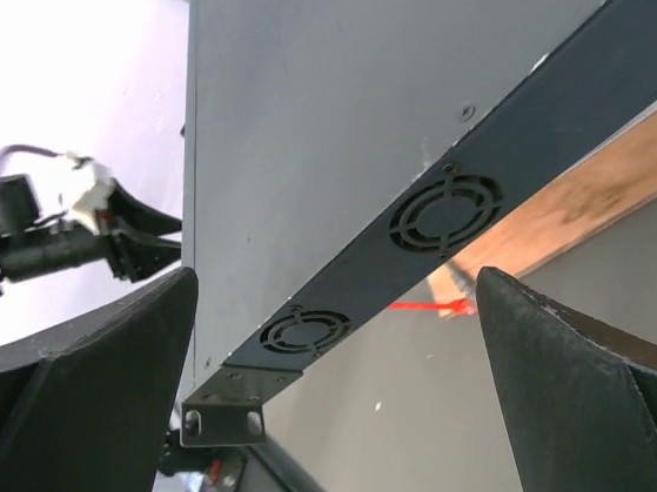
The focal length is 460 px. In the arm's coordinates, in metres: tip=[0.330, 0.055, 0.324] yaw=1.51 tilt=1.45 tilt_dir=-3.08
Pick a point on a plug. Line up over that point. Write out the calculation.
Plug: at (453, 305)
Where the gripper would land: (339, 277)
Offset right in the image ~ -0.143 m, ignoring height (the point only appears right of the landing spot because of the viewpoint)
Offset up in the image ~ 0.095 m, ignoring height (the point only appears below the landing spot because of the viewpoint)
Image right, in the arm's axes = (cos(yaw), sin(yaw)) = (cos(1.51), sin(1.51)) = (0.061, 0.998)
Image up, in the arm's axes = (-sin(yaw), cos(yaw)) = (-0.998, 0.061)
Move = offset right * image right + offset up * image up = -0.143 * (0.061, 0.998) + 0.095 * (-0.998, 0.061) = (-0.104, -0.137) m
Goal = tip + move = (0.330, 0.055) + (-0.104, -0.137) = (0.226, -0.082) m
Length of the move = sqrt((-0.104)**2 + (-0.137)**2) = 0.172 m
Lined up before the move (within 0.02 m)? 0.172 >= 0.02, so no
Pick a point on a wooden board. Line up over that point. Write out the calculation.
Wooden board: at (608, 181)
Where the gripper would land: (339, 277)
Offset right in the image ~ 0.029 m
Offset up in the image ~ 0.162 m
Image right, in the arm's axes = (cos(yaw), sin(yaw)) = (cos(1.51), sin(1.51)) = (0.061, 0.998)
Image up, in the arm's axes = (-sin(yaw), cos(yaw)) = (-0.998, 0.061)
Move = offset right * image right + offset up * image up = 0.029 * (0.061, 0.998) + 0.162 * (-0.998, 0.061) = (-0.160, 0.039) m
Goal = tip + move = (0.330, 0.055) + (-0.160, 0.039) = (0.170, 0.094) m
Length of the move = sqrt((-0.160)**2 + 0.039**2) = 0.165 m
Lined up before the move (within 0.02 m)? 0.165 >= 0.02, so no
